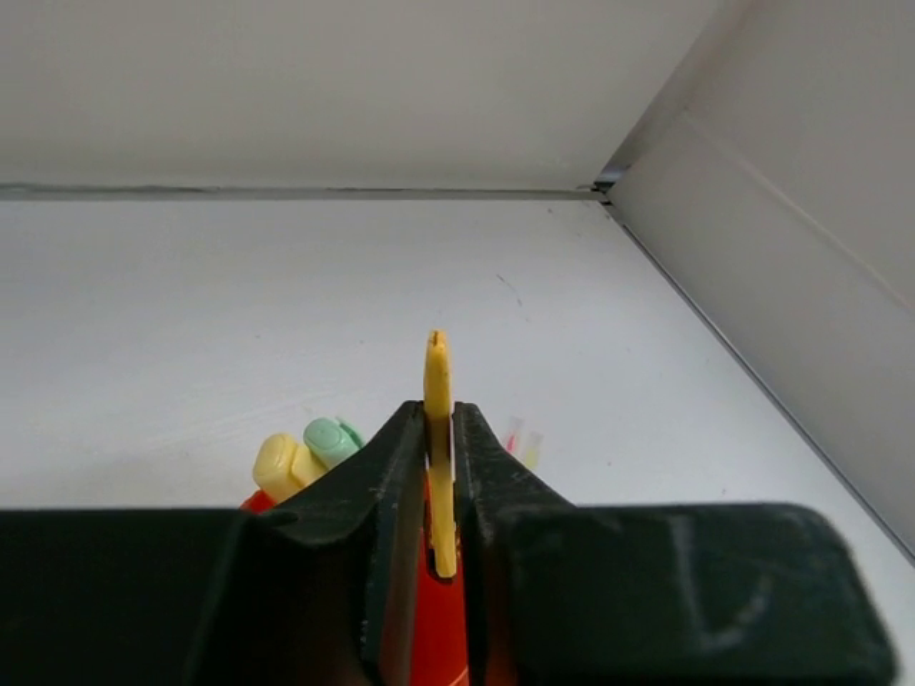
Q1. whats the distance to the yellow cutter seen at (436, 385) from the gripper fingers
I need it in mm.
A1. 18 mm

